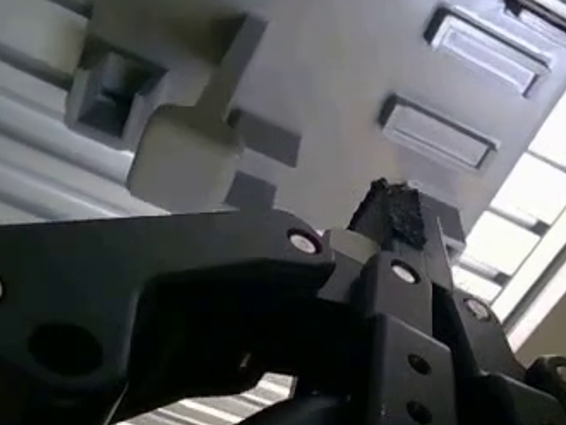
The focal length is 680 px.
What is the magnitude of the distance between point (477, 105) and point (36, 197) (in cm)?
24.0

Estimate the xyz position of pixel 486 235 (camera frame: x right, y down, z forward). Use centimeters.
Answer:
(11.5, 1.3, 37.4)

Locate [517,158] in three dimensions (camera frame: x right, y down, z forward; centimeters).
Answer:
(12.1, -2.8, 34.1)

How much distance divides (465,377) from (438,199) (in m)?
0.262

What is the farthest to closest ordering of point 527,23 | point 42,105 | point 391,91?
point 42,105 > point 391,91 > point 527,23

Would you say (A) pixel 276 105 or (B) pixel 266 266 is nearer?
(B) pixel 266 266

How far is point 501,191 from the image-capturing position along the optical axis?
1.178 ft

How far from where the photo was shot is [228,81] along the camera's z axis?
0.248 m

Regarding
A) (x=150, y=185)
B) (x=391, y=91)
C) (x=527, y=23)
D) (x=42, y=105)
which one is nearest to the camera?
(x=150, y=185)

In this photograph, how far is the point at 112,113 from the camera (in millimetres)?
329

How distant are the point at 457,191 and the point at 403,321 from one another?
0.263m

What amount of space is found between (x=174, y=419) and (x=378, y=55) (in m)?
0.284

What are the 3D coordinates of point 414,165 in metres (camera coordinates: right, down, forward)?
(0.068, -0.024, 0.349)

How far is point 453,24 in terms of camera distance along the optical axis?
30.2 centimetres

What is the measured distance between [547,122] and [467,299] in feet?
0.799

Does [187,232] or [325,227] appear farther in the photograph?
[325,227]

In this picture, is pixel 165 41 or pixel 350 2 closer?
pixel 350 2

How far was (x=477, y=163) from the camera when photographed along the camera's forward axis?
1.104 feet

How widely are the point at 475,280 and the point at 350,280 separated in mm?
296

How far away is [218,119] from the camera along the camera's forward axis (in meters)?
0.219

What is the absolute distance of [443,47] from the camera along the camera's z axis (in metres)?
0.308

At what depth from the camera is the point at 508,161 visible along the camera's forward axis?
0.342m

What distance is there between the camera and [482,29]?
311mm
